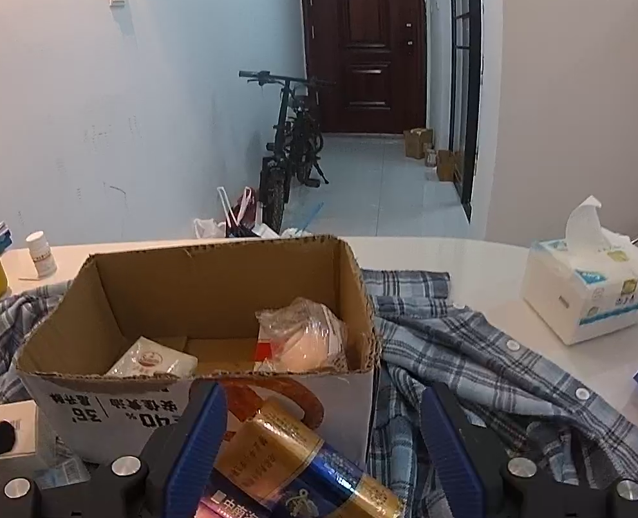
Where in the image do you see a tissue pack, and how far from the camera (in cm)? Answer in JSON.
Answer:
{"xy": [589, 289], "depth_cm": 27.0}

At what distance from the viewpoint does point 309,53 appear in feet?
11.796

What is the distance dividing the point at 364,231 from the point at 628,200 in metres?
1.353

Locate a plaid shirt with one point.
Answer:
(450, 372)

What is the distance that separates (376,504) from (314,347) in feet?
0.292

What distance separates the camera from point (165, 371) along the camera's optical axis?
25.8 centimetres

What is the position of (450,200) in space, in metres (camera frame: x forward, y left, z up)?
(2.459, -0.853, 0.388)

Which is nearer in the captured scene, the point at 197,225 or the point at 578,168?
the point at 578,168

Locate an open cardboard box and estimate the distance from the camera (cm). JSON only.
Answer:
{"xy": [118, 417], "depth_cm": 19.0}

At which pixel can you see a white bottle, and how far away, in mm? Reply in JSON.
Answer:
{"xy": [40, 253], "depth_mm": 450}

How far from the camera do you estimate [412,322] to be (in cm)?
32.6

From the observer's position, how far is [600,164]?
120.1 centimetres

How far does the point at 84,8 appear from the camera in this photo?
857 mm

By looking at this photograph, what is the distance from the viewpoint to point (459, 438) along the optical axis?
0.273 feet

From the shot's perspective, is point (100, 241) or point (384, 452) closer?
point (384, 452)

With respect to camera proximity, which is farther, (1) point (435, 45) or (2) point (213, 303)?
(1) point (435, 45)

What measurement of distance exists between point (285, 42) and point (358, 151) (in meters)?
1.158

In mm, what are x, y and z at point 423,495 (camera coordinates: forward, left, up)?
(191, -60, -134)

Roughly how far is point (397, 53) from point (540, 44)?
107.03 inches

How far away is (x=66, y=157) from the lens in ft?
3.031

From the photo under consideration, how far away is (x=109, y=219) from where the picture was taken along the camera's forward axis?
1136 millimetres
